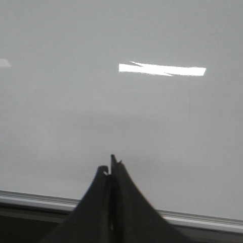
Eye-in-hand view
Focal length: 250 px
(1) Please estimate the fingertips' distance from the board at <100, 112>.
Solution: 23.8 centimeters
